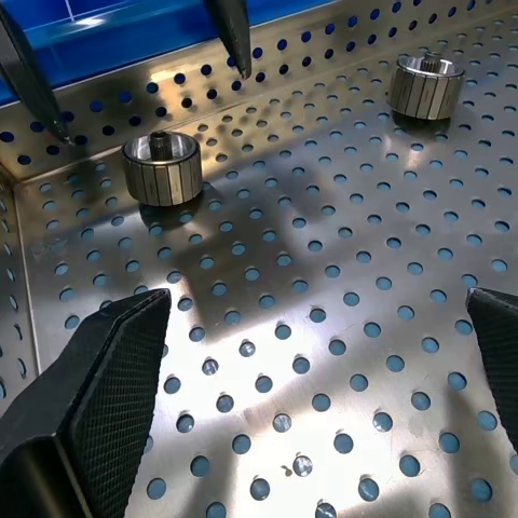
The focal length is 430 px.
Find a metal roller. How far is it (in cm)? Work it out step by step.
Position in the image: (427, 83)
Edge pixels: (394, 77), (459, 94)
Span in pixels = sqrt((459 - 394)**2 + (94 - 77)**2) = 67 px
True span ~ 3.3 cm
Distance from the camera = focal length * true span / span in pixels = 430 * 3.3 / 67 = 21.2 cm
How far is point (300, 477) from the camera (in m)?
0.130
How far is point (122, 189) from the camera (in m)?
0.213
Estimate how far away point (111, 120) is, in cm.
22.2
